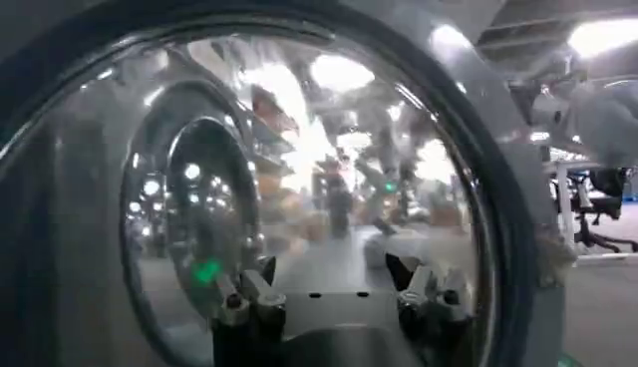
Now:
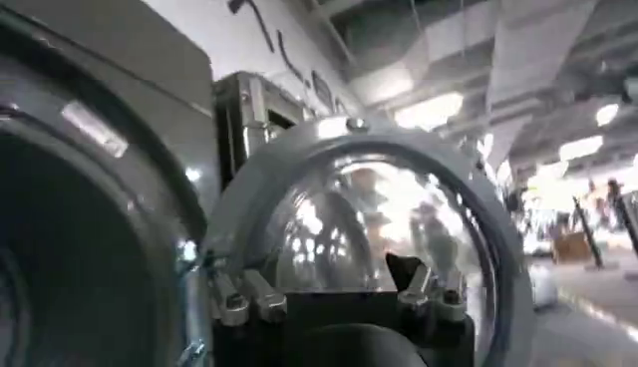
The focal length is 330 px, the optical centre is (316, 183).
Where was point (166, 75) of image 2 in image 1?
out of view
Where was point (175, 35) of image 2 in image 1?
out of view
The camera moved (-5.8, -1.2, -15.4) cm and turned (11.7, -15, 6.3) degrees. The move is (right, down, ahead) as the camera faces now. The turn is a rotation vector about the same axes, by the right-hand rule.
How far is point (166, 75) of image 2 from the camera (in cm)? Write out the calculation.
In image 1: out of view, so can't triangulate
Estimated depth ≈ 49.8 cm
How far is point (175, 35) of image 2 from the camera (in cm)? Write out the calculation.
In image 1: out of view, so can't triangulate
Estimated depth ≈ 53.5 cm
